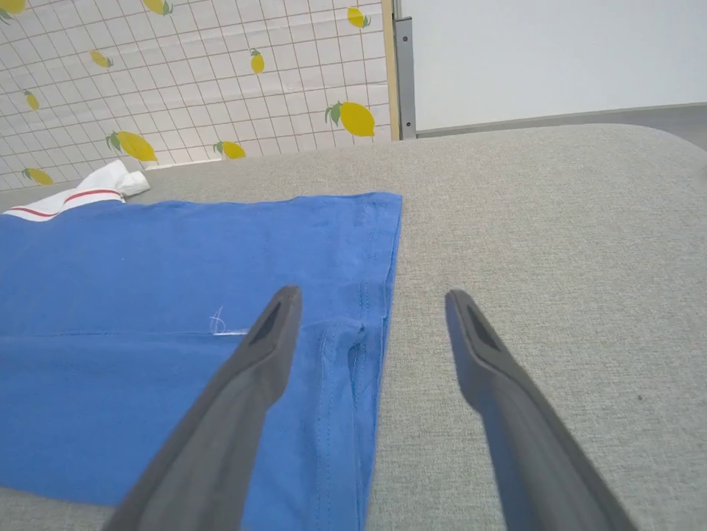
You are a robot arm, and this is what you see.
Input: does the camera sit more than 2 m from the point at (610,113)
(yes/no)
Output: no
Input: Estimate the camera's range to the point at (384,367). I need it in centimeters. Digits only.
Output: 20.3
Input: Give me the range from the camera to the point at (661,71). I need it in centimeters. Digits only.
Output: 84.9
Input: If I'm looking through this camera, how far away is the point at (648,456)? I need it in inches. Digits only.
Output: 6.3
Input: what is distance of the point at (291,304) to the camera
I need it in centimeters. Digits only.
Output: 10.1
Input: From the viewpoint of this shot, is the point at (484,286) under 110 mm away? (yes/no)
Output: no
